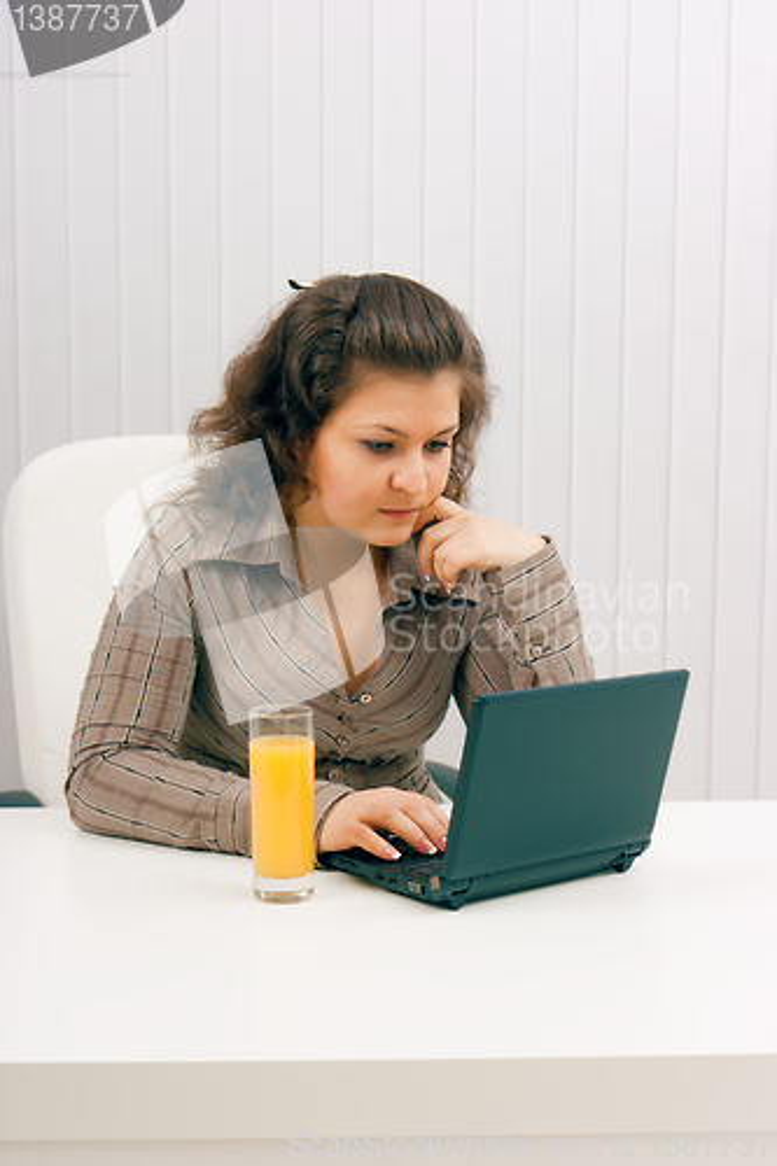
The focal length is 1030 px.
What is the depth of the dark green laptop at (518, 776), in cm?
85.4
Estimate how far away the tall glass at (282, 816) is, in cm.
86.3
